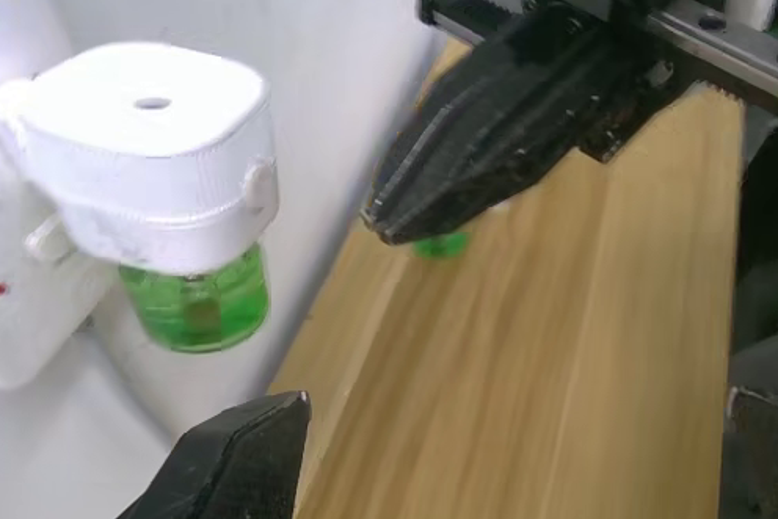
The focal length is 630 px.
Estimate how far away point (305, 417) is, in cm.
10.1
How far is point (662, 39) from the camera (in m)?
0.142
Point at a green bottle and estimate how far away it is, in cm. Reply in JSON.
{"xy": [209, 311], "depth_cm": 18.2}
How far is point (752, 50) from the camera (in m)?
0.136
